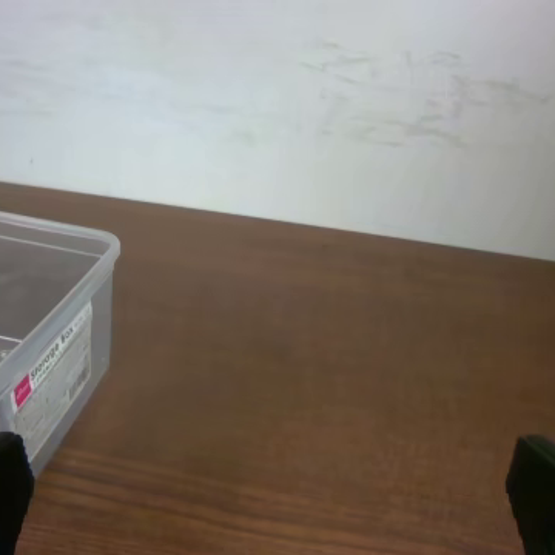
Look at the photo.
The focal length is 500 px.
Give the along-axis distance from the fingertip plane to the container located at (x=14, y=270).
approx. 24.0 cm

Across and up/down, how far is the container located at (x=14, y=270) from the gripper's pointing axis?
left: 17.6 cm, down: 6.8 cm

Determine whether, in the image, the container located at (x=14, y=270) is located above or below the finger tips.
above

